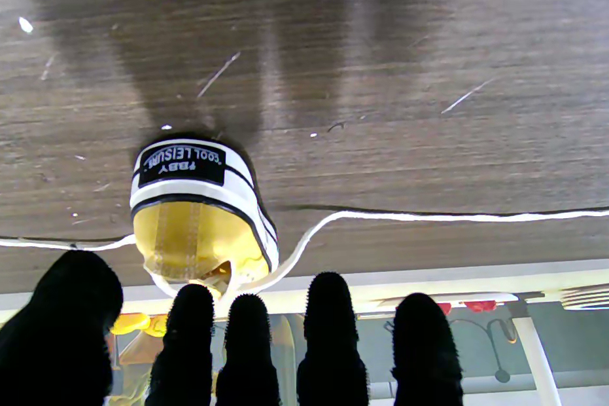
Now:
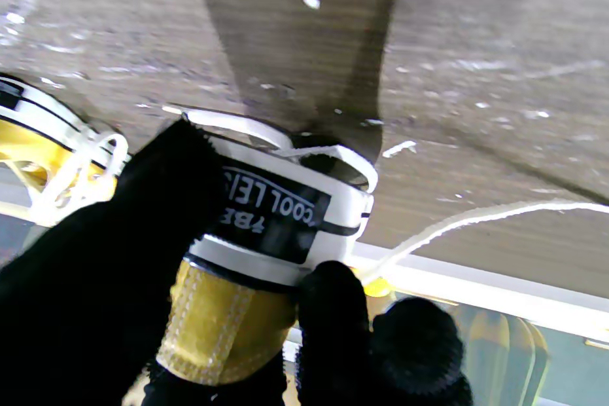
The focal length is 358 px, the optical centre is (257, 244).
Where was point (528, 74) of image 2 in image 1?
out of view
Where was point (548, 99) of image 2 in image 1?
out of view
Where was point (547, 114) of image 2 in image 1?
out of view
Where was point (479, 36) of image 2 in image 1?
out of view
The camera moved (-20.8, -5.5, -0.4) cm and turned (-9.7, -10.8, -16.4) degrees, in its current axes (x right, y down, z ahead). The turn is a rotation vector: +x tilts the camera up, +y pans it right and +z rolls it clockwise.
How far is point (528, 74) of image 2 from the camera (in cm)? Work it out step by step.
Same point in image 1: out of view, so can't triangulate
Depth ≈ 13.3 cm
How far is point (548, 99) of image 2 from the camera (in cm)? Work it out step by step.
Same point in image 1: out of view, so can't triangulate
Depth ≈ 14.2 cm
